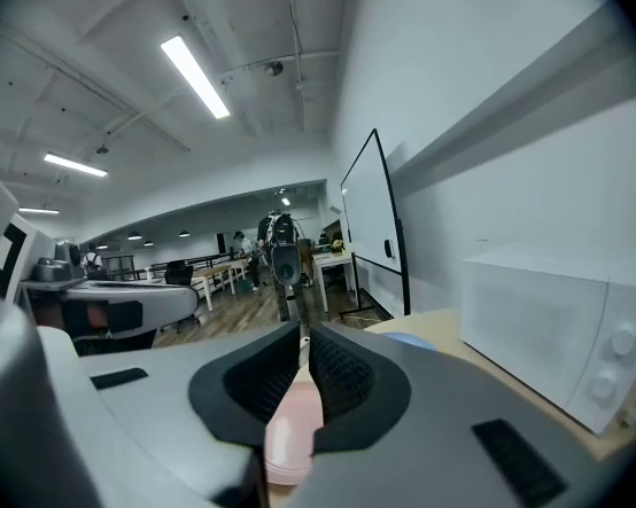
Operator: The point at (273, 81) is how far from the camera, in m? Roughly is fine. Digits only.
Robot: 1.6
Operator: Tell me the depth offset from the point at (342, 154) to the point at (305, 189). Report lengths in m. Roughly is fine. Digits only.
Robot: 2.6
Operator: Are the camera and the point at (307, 182) separated by more than 7 m? Yes or no?
Robot: no
